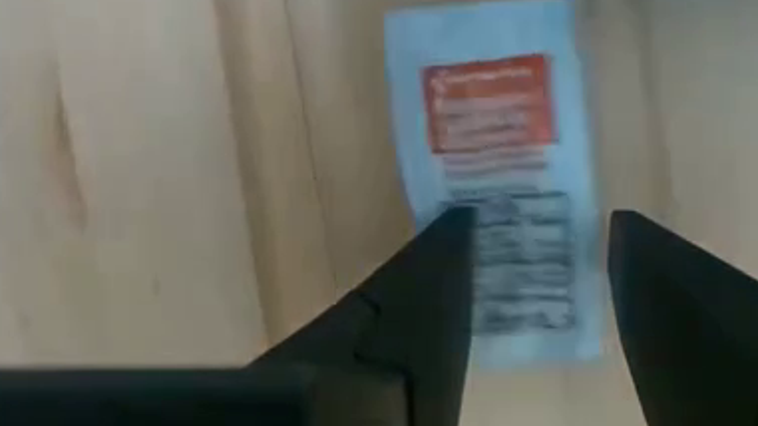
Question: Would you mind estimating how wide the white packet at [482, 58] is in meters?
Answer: 0.03 meters

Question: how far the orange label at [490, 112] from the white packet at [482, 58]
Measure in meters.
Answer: Around 0.01 meters, point to point.

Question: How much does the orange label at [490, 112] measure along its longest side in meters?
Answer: 0.02 meters.

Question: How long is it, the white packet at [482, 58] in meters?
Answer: About 0.06 meters.

